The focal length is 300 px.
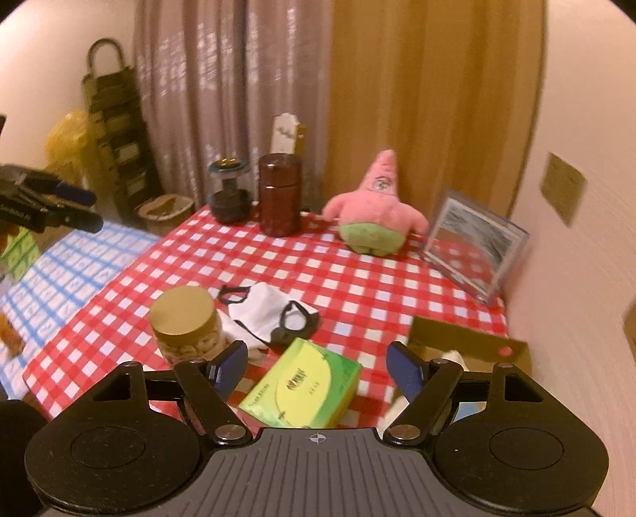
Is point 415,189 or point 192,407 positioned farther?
point 415,189

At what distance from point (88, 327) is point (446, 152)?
2.876 feet

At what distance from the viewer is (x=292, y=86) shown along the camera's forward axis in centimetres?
136.6

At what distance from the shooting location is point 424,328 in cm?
44.7

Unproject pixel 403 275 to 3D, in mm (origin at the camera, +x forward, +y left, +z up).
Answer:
(630, -187, 1)

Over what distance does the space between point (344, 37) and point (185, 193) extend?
189.6 centimetres

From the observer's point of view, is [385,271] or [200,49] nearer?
[385,271]

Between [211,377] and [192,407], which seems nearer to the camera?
[192,407]

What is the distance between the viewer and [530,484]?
0.117 ft

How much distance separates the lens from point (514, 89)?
0.459 m

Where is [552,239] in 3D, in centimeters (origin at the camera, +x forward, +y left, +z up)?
(39.4, -40.8, 6.3)

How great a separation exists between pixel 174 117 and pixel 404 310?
2036 mm

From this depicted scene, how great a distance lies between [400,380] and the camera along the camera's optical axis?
11.5 centimetres

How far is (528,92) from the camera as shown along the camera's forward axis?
0.448m

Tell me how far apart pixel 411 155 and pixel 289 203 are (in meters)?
0.322

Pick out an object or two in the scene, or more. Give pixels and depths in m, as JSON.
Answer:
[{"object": "white mask", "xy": [266, 310], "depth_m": 0.514}, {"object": "checkered tablecloth", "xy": [358, 278], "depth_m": 0.618}]

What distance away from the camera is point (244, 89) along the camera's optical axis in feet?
4.863

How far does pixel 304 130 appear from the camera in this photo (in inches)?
43.84
